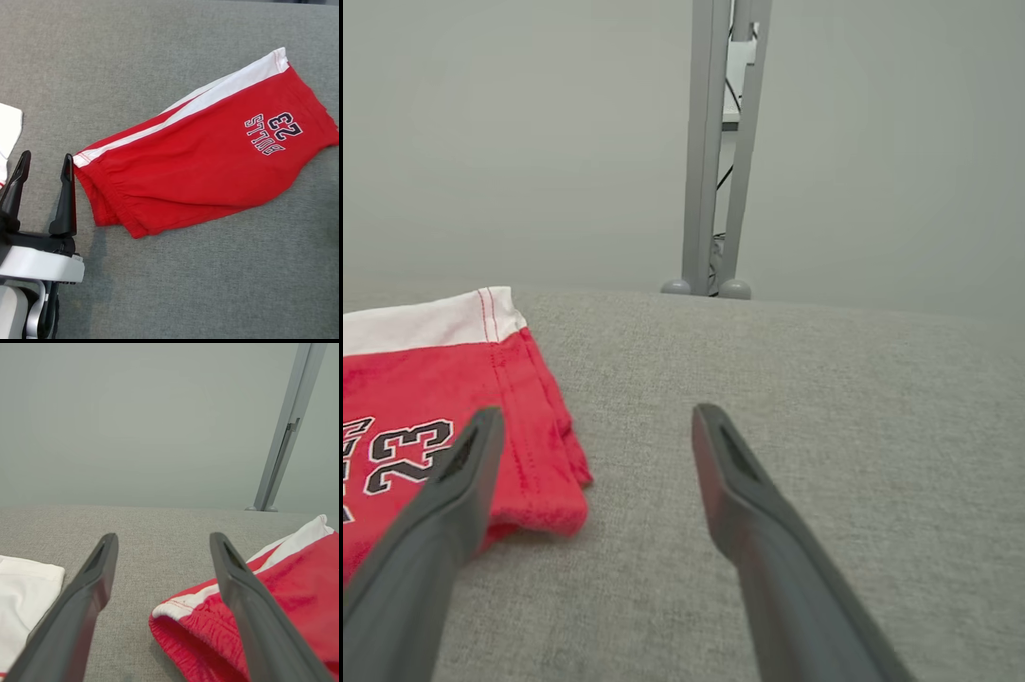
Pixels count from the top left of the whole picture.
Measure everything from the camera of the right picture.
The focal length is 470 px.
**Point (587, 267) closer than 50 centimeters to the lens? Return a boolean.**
False

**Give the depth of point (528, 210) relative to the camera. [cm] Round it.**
58 centimeters

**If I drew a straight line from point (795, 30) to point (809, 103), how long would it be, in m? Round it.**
0.07 meters

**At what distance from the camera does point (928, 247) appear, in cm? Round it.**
58 centimeters

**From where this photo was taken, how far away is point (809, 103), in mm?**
509 millimeters

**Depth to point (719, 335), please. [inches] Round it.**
11 inches

